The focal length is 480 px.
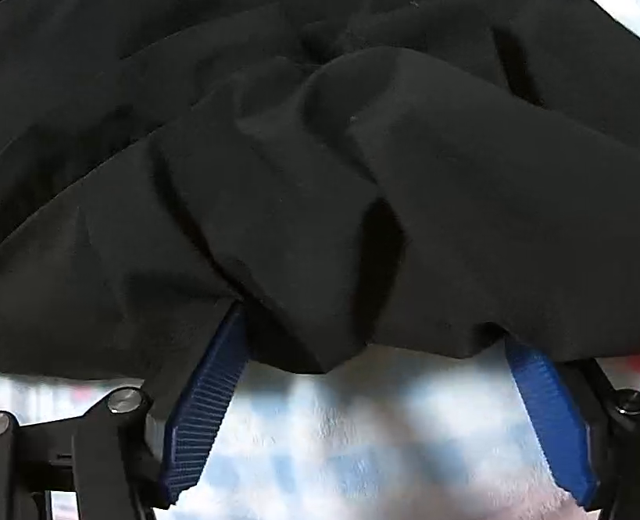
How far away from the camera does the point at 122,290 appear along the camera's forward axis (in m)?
0.125

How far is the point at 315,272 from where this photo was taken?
0.109 m

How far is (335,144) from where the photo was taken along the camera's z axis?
0.111 meters

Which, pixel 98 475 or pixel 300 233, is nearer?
pixel 98 475

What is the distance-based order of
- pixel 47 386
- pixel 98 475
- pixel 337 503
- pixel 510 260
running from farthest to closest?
pixel 47 386
pixel 337 503
pixel 510 260
pixel 98 475

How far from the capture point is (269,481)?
134 mm

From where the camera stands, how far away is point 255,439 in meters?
0.138

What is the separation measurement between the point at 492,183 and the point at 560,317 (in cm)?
3.0

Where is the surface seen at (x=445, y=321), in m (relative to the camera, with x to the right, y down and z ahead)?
(0.028, 0.014, 0.105)

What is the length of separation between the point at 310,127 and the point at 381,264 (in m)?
0.036

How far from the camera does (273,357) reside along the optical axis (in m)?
0.123

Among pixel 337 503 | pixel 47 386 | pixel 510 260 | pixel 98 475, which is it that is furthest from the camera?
pixel 47 386

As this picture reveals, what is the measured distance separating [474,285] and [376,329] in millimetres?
28

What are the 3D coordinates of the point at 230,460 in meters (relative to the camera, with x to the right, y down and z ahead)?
(-0.029, 0.063, 0.140)

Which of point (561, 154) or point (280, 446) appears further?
point (280, 446)

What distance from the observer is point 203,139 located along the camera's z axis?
0.125 meters

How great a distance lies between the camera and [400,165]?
0.093 metres

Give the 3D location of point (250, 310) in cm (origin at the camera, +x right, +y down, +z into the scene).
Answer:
(-1.7, 1.3, 11.8)

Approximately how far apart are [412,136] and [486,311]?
0.129 ft

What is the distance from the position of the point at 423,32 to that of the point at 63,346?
154 millimetres

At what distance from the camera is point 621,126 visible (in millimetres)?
120

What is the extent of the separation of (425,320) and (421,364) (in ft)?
0.068
